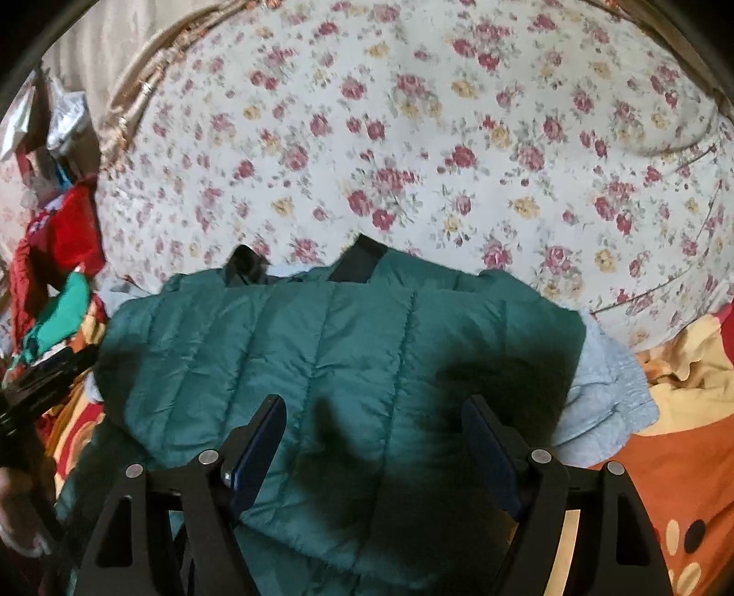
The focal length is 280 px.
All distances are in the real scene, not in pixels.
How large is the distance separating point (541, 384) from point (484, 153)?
226 mm

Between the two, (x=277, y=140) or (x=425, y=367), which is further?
(x=277, y=140)

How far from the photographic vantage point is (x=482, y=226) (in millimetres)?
240

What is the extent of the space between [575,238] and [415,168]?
174 mm

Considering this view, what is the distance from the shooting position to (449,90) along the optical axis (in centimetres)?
20.7

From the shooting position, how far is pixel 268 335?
17.7cm

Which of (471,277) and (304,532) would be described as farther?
(471,277)

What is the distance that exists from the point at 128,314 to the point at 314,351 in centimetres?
24.3

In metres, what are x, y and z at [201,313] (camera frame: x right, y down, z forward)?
(-0.143, -0.009, 0.210)

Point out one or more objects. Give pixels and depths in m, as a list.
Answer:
- grey garment (605, 403): 0.150 m

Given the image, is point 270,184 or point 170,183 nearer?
point 270,184

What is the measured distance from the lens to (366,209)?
267 mm

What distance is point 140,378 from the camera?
18.9 cm

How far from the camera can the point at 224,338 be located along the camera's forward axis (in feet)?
0.60

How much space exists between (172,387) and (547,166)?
390mm

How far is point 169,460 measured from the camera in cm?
13.7

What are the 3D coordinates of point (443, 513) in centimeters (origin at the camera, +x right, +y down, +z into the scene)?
(3.4, 8.8, 10.7)

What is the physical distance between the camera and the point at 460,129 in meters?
0.23
